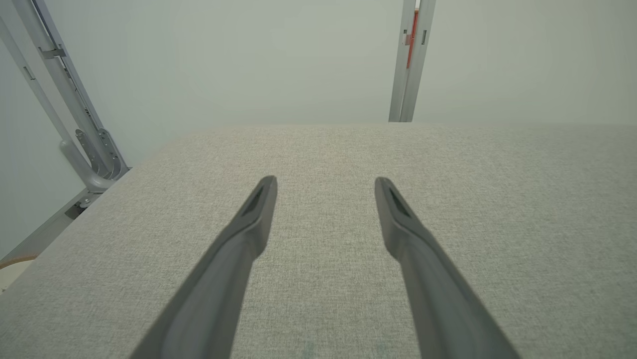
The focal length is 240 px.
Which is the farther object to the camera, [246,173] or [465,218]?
[246,173]

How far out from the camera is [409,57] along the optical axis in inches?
26.60

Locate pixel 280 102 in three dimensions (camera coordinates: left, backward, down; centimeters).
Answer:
(11.5, -75.8, -21.3)

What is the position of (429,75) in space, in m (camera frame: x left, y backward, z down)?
(-0.321, -0.695, -0.277)

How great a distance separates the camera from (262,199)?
89mm

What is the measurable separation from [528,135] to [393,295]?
0.396m

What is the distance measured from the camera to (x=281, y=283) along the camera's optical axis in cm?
20.1

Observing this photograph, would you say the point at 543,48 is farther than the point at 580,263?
Yes

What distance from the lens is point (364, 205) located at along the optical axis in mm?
265

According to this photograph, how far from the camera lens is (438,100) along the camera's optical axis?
734mm

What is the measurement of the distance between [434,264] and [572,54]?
0.952 meters

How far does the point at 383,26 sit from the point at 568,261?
629 mm

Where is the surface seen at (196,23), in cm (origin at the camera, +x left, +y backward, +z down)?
(32.2, -64.1, -39.5)

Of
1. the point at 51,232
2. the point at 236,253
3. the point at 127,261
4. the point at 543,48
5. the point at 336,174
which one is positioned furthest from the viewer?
the point at 51,232

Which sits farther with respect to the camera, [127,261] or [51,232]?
[51,232]

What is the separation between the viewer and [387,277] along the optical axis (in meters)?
0.200

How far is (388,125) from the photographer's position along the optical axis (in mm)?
447

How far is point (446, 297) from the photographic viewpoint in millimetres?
59

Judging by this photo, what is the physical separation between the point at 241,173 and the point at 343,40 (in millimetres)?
511

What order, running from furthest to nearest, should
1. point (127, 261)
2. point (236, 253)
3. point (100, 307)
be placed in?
point (127, 261) → point (100, 307) → point (236, 253)

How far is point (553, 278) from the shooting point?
0.629 feet

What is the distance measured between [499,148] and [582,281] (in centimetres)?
21.7

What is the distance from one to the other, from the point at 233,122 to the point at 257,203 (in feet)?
2.534
